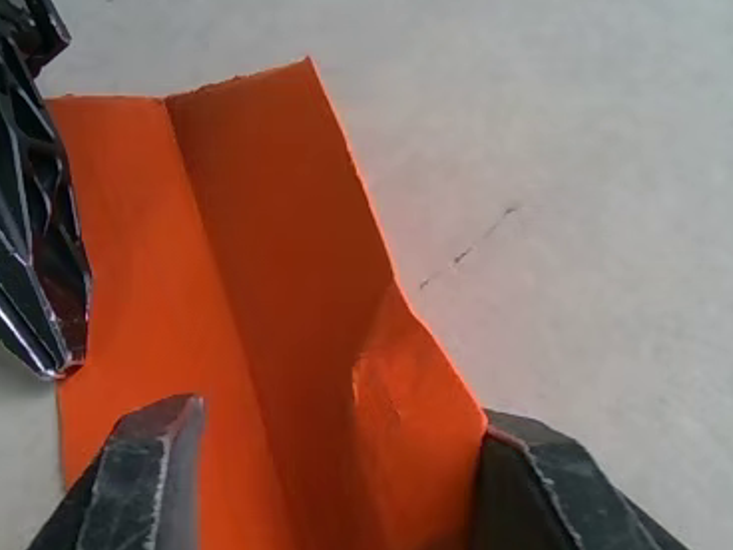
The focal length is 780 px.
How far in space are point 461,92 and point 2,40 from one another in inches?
3.51

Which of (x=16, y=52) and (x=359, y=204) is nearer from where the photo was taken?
(x=359, y=204)

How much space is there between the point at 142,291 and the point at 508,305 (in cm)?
6.6

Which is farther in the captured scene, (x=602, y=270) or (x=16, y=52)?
(x=16, y=52)

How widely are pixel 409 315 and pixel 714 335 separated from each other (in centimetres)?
4.2

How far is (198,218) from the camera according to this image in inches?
5.93

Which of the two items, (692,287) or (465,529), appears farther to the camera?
(692,287)

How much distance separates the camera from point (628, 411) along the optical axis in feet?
0.351

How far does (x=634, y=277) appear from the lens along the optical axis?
0.119 metres

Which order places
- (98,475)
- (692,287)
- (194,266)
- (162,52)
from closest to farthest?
(98,475), (692,287), (194,266), (162,52)

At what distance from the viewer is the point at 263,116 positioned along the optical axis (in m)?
0.152

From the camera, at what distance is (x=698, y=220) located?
122mm

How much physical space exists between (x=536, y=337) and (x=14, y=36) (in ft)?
0.387

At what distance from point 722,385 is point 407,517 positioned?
4.6 cm

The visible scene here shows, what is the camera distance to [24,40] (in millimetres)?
160

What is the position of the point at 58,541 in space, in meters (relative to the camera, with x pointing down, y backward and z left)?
(0.024, -0.066, 0.027)

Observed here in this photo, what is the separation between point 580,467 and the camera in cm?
8.1

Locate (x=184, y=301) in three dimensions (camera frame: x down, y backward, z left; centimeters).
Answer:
(0.5, -13.9, 3.3)

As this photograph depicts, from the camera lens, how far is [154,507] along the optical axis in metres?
0.068

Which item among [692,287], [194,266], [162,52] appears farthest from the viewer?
[162,52]

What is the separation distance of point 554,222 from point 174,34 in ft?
0.355

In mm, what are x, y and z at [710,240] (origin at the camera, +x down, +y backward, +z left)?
(-5, -119, -49)

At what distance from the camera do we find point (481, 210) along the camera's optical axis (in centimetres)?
13.3
